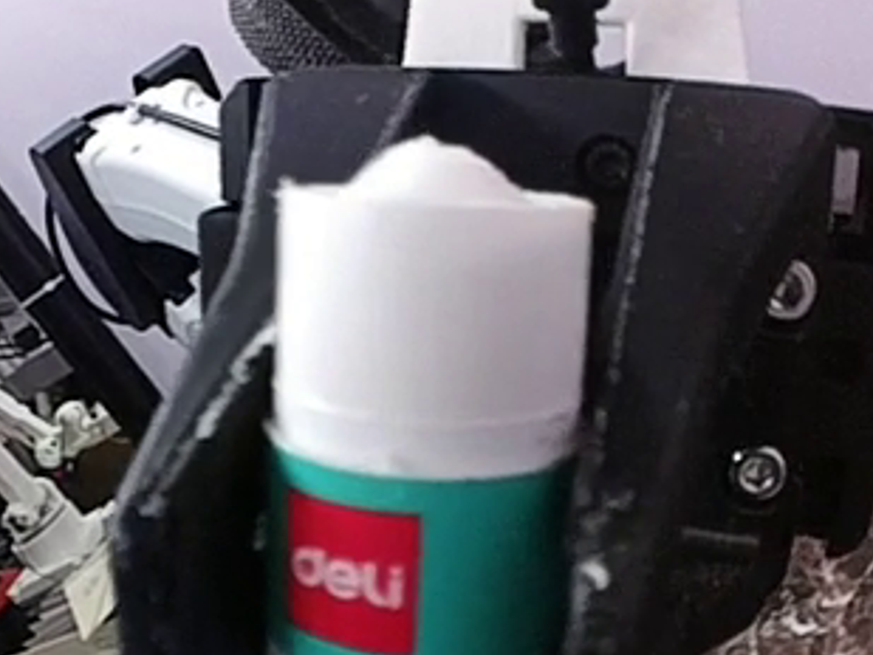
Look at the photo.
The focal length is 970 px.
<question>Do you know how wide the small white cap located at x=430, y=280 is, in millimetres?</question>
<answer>Approximately 20 millimetres.</answer>
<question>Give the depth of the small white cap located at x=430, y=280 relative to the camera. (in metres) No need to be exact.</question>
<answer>Approximately 0.06 metres.</answer>
